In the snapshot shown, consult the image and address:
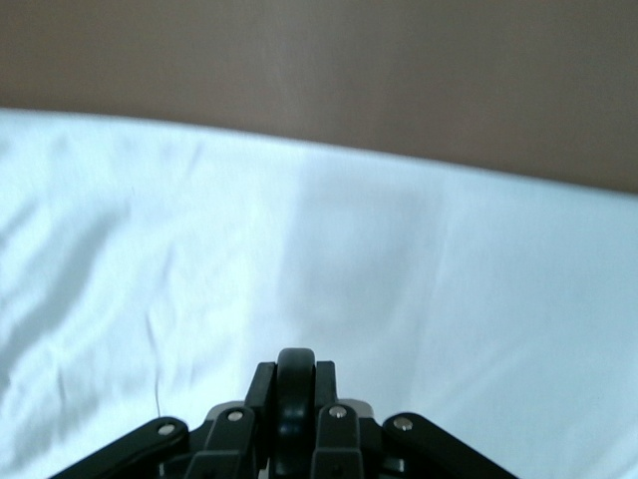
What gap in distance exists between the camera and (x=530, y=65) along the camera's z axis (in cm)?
26.3

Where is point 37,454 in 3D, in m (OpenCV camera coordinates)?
(-0.231, 0.174, 0.312)

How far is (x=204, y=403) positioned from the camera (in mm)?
305

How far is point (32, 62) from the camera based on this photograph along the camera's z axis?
259 mm

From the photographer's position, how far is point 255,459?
0.369 ft

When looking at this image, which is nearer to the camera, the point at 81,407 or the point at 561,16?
the point at 561,16

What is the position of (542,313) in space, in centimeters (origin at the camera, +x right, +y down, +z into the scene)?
(17.0, 5.6, 29.4)

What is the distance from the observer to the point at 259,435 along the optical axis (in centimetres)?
12.0

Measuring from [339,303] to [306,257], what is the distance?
43 mm

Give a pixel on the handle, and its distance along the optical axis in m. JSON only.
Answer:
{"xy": [295, 384], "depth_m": 0.137}

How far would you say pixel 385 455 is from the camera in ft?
0.35

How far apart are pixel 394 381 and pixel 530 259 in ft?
0.46

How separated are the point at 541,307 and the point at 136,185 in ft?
1.03

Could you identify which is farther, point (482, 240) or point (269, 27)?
point (482, 240)

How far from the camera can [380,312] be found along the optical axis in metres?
0.29

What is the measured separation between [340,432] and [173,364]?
0.23m

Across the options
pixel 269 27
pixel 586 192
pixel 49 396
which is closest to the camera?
pixel 269 27

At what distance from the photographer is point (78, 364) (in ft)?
0.97
